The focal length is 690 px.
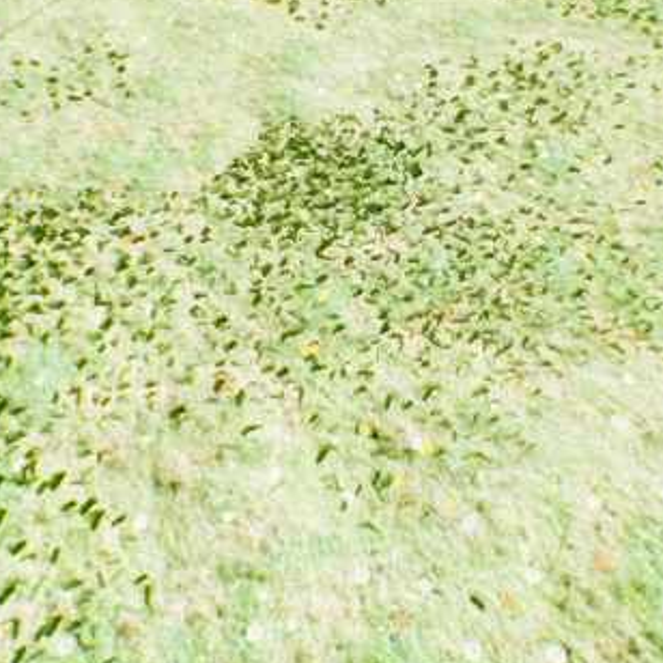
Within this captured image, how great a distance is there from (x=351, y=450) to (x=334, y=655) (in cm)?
104

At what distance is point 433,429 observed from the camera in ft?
14.4

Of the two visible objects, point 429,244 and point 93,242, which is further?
point 93,242

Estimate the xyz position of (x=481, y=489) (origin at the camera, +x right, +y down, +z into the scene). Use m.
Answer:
(0.87, 0.86, 4.13)

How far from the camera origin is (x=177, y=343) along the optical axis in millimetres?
4962

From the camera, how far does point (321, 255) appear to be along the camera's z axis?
17.1ft

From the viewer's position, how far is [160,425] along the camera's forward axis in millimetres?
4614

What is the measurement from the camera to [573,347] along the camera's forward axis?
177 inches

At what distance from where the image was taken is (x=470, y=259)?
5036 mm

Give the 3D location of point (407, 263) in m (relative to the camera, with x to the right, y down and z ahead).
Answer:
(0.58, -0.53, 5.14)

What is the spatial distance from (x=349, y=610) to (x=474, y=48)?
5383 mm

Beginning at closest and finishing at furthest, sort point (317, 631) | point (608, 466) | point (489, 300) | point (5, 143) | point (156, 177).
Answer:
point (317, 631), point (608, 466), point (489, 300), point (156, 177), point (5, 143)

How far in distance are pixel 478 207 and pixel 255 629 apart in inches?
128

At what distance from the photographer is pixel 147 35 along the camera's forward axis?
7.47 meters

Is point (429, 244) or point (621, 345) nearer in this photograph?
point (621, 345)

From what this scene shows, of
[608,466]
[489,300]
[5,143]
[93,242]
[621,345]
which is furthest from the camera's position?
[5,143]

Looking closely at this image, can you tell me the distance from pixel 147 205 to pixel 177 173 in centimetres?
43

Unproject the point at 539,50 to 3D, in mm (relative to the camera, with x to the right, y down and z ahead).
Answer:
(2163, -2916, 6606)

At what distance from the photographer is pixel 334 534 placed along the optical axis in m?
4.10

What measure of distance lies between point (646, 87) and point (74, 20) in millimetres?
6458

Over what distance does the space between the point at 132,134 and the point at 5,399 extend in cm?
275

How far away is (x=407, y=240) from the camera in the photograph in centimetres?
525

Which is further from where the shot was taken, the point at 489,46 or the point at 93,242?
the point at 489,46
